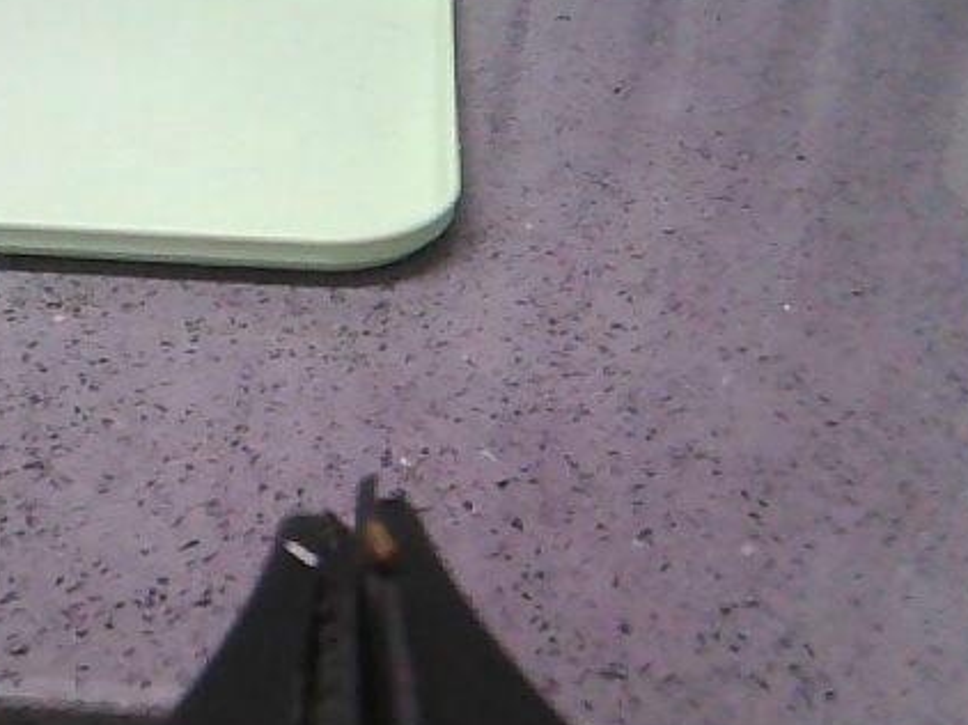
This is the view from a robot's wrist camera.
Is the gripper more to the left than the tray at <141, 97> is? no
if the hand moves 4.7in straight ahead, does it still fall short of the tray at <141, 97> yes
